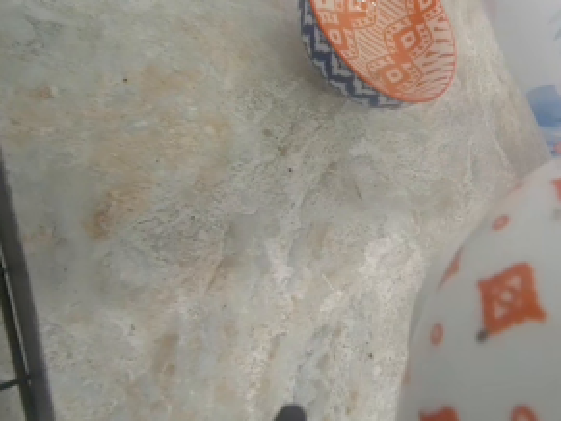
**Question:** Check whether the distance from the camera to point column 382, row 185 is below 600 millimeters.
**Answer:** yes

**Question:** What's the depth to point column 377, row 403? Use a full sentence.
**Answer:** Judging by eye, point column 377, row 403 is 284 millimeters from the camera.

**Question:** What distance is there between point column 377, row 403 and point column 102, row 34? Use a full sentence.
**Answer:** The straight-line distance between point column 377, row 403 and point column 102, row 34 is 234 millimeters.

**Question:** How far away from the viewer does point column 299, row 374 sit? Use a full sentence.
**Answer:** Point column 299, row 374 has a depth from the camera of 270 millimeters.

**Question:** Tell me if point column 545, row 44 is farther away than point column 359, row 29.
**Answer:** yes

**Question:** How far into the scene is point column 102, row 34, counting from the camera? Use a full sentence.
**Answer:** The z-distance from the camera to point column 102, row 34 is 278 millimeters.

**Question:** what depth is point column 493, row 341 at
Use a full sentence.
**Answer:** The picture puts point column 493, row 341 at a depth of 71 millimeters.

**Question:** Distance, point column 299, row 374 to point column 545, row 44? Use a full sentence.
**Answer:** The direct distance between point column 299, row 374 and point column 545, row 44 works out to 429 millimeters.

